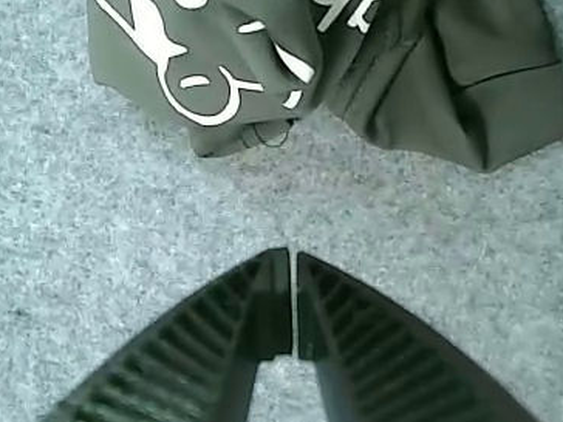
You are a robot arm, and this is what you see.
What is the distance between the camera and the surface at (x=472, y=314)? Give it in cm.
25.2 cm
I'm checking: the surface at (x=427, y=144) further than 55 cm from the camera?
no
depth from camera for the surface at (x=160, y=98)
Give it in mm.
225 mm
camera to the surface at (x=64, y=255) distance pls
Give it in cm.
30.3 cm
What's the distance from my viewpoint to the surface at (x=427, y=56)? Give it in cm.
21.9 cm
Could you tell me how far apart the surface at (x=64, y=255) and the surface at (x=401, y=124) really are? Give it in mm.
157 mm
